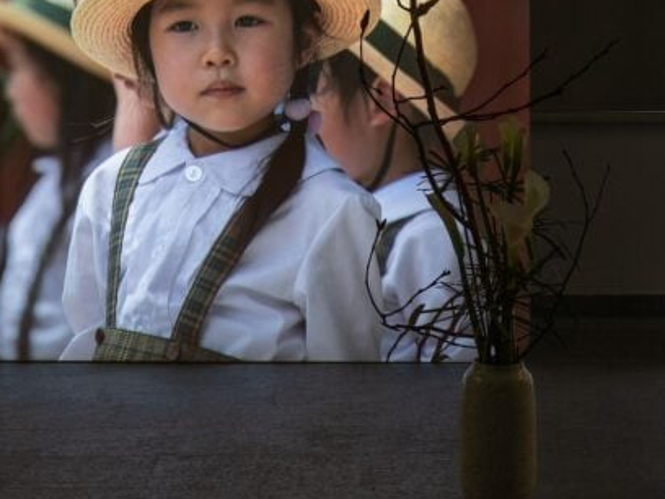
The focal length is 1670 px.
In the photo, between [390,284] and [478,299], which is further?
[390,284]

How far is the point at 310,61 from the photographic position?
215 inches

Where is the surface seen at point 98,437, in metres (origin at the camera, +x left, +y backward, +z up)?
(0.61, -4.38, -0.49)

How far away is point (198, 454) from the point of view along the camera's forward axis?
417cm

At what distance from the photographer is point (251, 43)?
17.8ft

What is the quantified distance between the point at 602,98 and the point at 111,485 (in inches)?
147

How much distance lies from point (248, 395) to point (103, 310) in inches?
32.1

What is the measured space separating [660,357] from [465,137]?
2.44 meters

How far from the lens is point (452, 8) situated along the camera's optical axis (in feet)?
17.9

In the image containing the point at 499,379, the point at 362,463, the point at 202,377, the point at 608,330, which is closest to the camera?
the point at 499,379

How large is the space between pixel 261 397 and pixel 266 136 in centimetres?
95

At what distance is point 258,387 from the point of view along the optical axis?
5.12 metres

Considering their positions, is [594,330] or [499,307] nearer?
[499,307]

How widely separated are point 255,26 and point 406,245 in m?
0.87

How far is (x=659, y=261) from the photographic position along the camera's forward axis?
6853 millimetres

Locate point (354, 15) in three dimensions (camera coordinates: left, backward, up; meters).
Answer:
(-0.07, -5.43, 0.76)

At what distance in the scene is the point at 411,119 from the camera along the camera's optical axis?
211 inches

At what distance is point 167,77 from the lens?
549 cm

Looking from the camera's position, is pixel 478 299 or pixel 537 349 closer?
pixel 478 299

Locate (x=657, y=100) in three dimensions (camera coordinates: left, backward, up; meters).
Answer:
(-1.38, -7.00, 0.63)

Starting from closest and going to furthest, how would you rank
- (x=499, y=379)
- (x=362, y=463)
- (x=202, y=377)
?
1. (x=499, y=379)
2. (x=362, y=463)
3. (x=202, y=377)

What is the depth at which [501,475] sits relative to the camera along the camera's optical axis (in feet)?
11.2

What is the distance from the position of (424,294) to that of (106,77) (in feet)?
4.20
